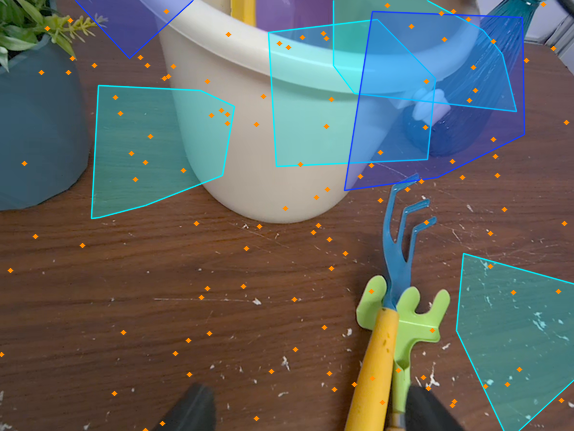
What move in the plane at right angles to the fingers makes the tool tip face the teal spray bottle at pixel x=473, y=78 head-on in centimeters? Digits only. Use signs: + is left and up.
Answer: (-18, 4)
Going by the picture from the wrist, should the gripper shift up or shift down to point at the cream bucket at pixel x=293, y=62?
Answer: up
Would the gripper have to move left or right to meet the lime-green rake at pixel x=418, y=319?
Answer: right
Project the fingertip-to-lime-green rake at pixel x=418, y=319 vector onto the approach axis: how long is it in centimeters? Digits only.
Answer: 14
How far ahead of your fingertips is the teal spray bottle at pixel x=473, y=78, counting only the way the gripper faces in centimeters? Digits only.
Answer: 30
